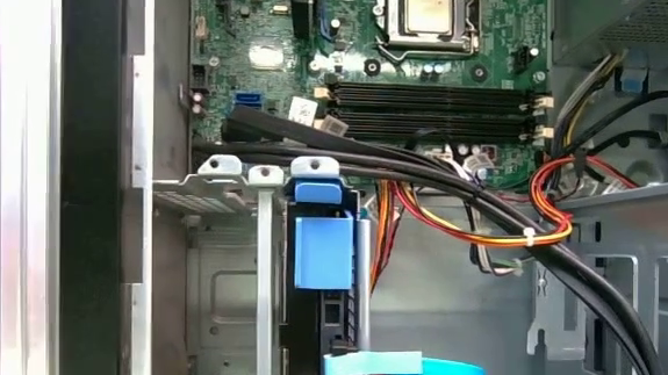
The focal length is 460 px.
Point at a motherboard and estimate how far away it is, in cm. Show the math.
Pixel: (397, 56)
Opposite edges: (191, 78), (546, 78)
Span in the image = 546 - 191 = 355 px
True span: about 24.3 cm
Depth = focal length * true span / span in the image = 460 * 24.3 / 355 = 31.5 cm
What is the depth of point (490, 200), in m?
0.250
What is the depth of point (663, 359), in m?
0.271
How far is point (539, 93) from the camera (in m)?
0.307
